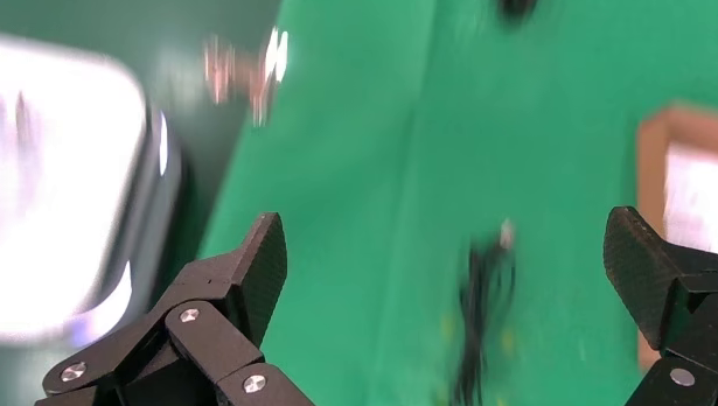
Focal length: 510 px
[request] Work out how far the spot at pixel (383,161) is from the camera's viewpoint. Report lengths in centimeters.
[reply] 46.6 cm.
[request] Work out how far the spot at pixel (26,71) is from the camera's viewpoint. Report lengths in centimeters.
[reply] 45.4 cm.
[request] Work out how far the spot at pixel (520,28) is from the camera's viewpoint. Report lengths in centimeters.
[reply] 51.0 cm.
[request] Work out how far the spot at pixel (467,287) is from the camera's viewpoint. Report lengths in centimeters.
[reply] 44.4 cm.
